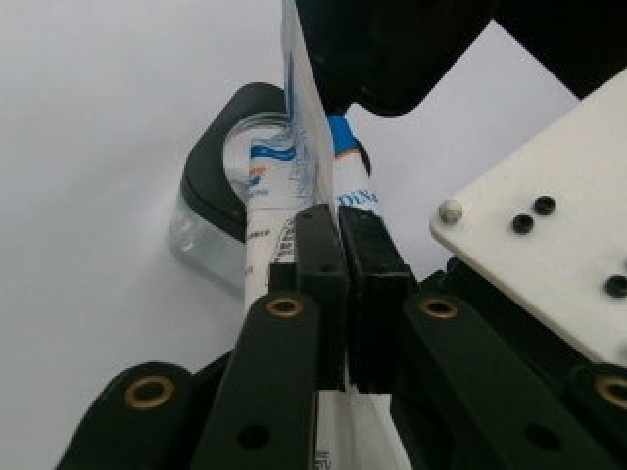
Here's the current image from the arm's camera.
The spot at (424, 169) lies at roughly 338 mm from the camera.
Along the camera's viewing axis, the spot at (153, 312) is 216 mm out.
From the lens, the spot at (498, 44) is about 455 mm away.
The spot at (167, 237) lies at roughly 233 mm from the camera.
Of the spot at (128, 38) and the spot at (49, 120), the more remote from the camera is the spot at (128, 38).
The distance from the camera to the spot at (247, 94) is 191 mm.
